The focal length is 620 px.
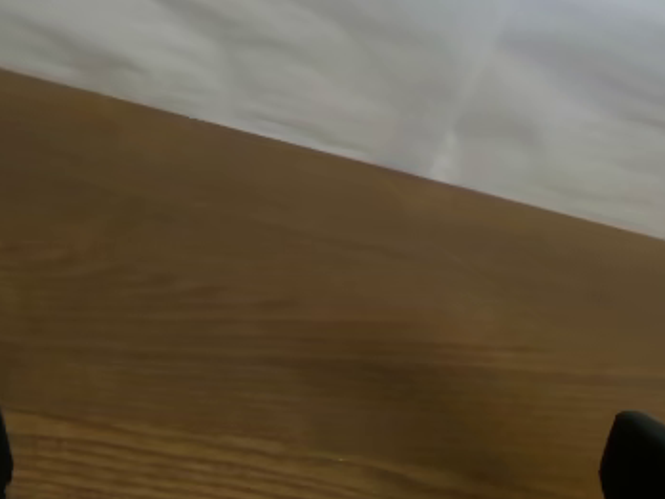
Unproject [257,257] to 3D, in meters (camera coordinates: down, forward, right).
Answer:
(0.005, 0.449, -0.055)

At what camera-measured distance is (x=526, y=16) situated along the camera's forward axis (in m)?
0.59

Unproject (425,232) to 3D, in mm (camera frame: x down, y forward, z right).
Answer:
(-16, 574, 84)

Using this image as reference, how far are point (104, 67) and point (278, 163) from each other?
0.622ft

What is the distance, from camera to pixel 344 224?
53.3 centimetres

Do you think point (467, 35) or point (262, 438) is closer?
point (262, 438)

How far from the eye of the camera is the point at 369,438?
344 mm

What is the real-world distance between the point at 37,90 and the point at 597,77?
0.55 meters

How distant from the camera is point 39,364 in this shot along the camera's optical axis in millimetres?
306

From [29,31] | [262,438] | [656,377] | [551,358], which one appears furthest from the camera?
[29,31]

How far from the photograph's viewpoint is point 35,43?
21.63 inches

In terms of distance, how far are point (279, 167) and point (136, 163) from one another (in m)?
0.14

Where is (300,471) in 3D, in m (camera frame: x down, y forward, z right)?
(0.109, 0.310, -0.016)

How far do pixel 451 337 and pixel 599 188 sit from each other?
372 millimetres

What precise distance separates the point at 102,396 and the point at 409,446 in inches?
6.55

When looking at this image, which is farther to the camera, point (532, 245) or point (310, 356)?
point (532, 245)

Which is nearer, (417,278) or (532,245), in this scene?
(417,278)

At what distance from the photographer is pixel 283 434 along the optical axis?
32.4 cm

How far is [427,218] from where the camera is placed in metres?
0.60

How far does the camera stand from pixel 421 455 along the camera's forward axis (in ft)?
1.14

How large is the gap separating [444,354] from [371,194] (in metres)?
0.22

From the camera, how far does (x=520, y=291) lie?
54.0 centimetres

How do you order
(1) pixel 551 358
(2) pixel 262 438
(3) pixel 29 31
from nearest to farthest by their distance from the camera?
(2) pixel 262 438 < (1) pixel 551 358 < (3) pixel 29 31
